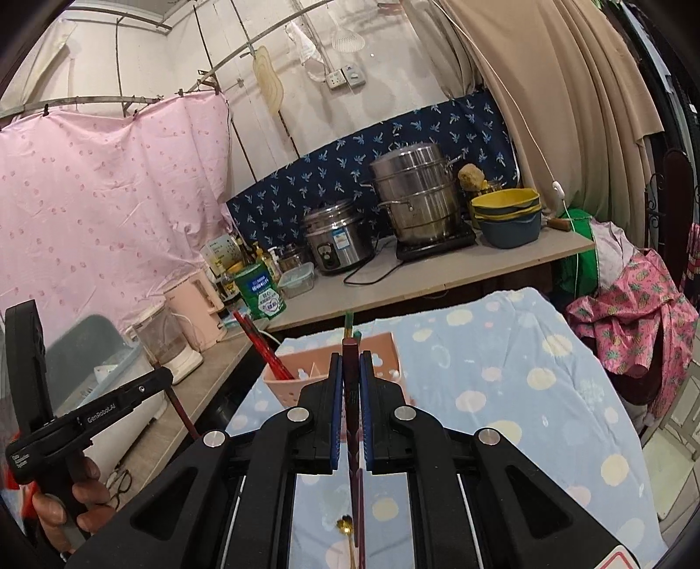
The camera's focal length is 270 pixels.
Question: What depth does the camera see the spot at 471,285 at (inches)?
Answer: 30.7 inches.

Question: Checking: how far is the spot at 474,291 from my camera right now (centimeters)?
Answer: 79.3 centimeters.

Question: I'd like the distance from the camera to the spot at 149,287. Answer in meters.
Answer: 0.819 meters.

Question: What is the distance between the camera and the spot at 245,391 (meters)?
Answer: 0.849 meters.

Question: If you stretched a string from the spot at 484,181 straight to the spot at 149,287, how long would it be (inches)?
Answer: 53.0 inches.

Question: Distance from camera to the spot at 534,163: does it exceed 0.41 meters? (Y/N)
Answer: Y.

